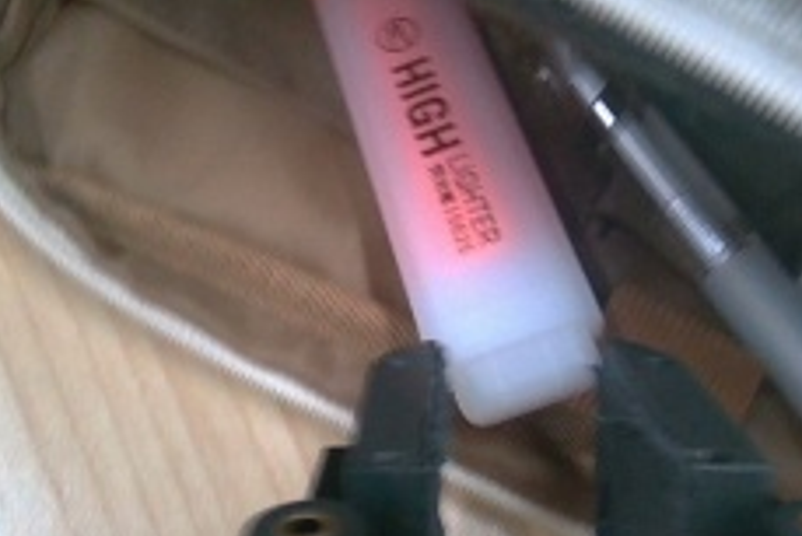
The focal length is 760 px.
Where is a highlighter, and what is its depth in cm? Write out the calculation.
Location: (499, 292)
Edge pixels: (375, 195), (519, 131)
Apparent span = √((519 - 375)² + (195 - 131)²) = 158 px
Actual span ≈ 2.2 cm
Depth = focal length · actual span / apparent span = 760 · 2.2 / 158 = 10.6 cm
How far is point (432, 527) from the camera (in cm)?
7.3
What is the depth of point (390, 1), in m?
0.11
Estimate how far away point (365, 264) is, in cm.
12.8
